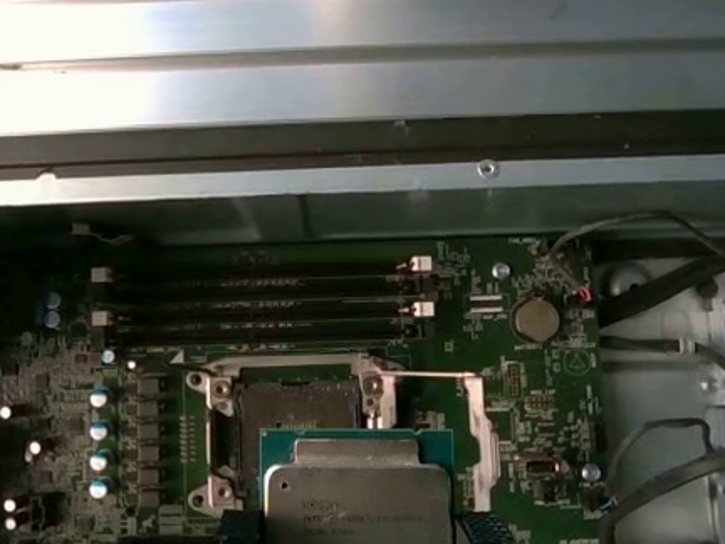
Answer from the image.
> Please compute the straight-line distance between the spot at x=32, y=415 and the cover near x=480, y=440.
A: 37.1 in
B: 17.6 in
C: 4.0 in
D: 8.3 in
D
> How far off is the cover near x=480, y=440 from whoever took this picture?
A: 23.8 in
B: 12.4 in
B
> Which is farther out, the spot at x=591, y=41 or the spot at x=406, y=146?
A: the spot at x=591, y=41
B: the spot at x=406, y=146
A
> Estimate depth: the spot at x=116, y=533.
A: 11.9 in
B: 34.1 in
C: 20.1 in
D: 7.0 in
A
